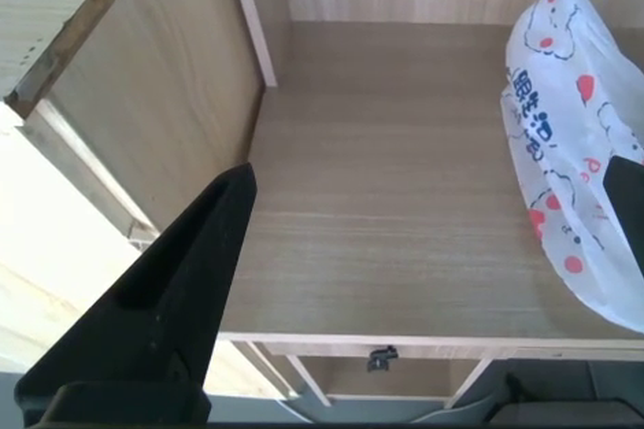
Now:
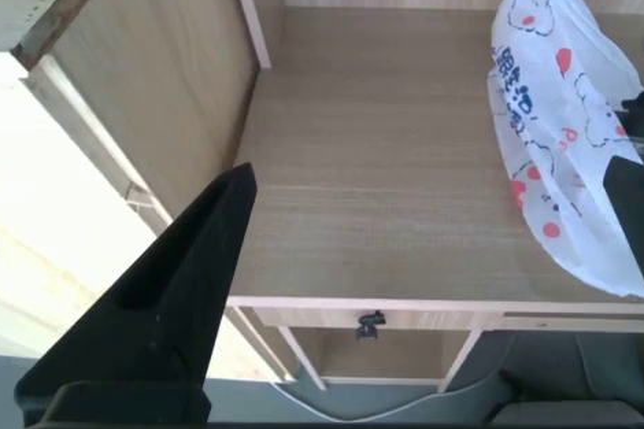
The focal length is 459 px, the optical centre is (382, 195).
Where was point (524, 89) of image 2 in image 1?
[543, 116]
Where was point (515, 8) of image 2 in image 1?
[532, 29]
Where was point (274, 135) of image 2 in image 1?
[281, 158]
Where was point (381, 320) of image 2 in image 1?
[394, 354]
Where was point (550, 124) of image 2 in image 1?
[570, 153]
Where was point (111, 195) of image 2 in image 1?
[112, 234]
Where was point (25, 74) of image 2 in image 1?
[20, 122]
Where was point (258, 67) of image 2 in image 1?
[263, 87]
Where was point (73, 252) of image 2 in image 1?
[73, 285]
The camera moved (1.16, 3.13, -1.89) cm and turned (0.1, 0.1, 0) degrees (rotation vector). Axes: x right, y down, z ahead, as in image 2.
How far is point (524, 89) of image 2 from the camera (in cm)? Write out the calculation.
Same point in image 1: (543, 116)
Lens distortion: small
Corrected for the turn = (543, 116) rotated by (-0.1, -0.1, 0) degrees = (542, 117)
Disparity in y = 117 − 89 = 28 px
Pixels from centre = 117 − 195 = -78 px
Depth = (focal length × move down − pixels from centre × move ahead) / disparity = (459 × 3.13 − (-78) × (-1.89)) / 28 = (1436.67 − 147.42) / 28 = 1289.25 / 28 = 46.0 cm
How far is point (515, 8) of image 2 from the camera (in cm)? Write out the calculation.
Same point in image 1: (532, 29)
Lens distortion: small
Corrected for the turn = (532, 29) rotated by (-0.1, -0.1, 0) degrees = (531, 30)
Disparity in y = 30 − 8 = 22 px
Pixels from centre = 30 − 195 = -165 px
Depth = (focal length × move down − pixels from centre × move ahead) / disparity = (459 × 3.13 − (-165) × (-1.89)) / 22 = (1436.67 − 311.85) / 22 = 1124.82 / 22 = 51.1 cm
